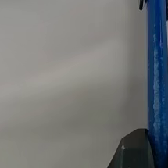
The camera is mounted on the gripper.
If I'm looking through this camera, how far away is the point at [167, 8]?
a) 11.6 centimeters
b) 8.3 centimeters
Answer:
a) 11.6 centimeters
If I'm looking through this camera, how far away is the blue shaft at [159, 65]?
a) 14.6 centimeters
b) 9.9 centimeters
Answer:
b) 9.9 centimeters
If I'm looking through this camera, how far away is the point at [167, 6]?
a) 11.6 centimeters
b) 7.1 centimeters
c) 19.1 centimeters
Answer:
a) 11.6 centimeters
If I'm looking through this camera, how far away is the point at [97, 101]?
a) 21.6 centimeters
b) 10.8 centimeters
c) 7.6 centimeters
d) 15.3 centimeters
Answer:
b) 10.8 centimeters
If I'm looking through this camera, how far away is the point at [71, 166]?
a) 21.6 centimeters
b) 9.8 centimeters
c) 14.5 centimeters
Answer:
b) 9.8 centimeters
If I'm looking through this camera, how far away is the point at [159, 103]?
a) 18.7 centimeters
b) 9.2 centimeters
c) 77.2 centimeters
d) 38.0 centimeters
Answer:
b) 9.2 centimeters
